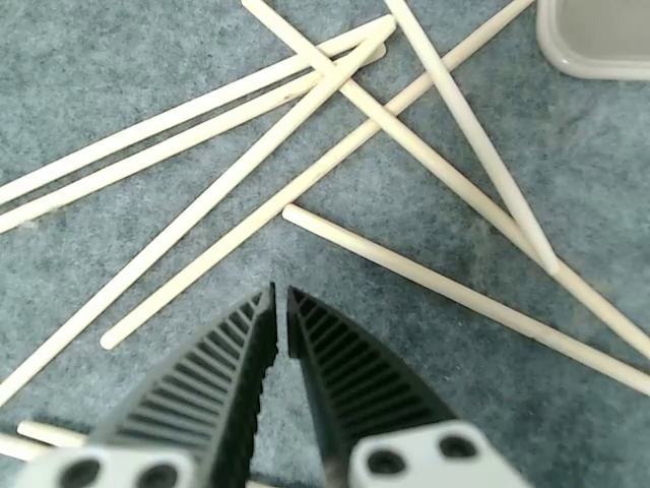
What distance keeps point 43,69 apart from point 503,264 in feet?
0.60

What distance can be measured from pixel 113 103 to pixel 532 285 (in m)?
0.16

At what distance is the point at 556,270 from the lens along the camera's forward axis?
0.493 ft

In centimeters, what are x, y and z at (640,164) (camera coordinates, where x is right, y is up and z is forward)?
(10.8, 2.8, 15.6)

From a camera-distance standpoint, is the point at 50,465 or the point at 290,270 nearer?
the point at 50,465

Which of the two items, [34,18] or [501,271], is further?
[34,18]

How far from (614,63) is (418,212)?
0.09 m

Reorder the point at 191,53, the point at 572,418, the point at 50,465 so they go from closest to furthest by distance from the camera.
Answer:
1. the point at 50,465
2. the point at 572,418
3. the point at 191,53

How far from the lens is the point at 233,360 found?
0.332 ft

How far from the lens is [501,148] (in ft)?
0.52

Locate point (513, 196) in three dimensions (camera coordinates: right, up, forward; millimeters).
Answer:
(64, 16, 154)

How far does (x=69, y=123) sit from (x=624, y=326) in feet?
0.67

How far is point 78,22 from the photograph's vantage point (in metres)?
0.17

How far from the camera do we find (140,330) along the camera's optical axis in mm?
160

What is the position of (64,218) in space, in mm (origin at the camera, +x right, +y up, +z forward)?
(-93, 10, 166)

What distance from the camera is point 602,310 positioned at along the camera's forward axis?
0.491 ft

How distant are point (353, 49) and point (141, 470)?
0.14 metres

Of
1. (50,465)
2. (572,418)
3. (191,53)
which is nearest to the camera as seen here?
(50,465)

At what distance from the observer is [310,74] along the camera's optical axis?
163 millimetres

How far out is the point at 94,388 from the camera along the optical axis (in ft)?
0.52

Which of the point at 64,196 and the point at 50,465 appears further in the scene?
the point at 64,196

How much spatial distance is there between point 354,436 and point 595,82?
14.9cm

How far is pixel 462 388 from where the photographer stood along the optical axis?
151mm
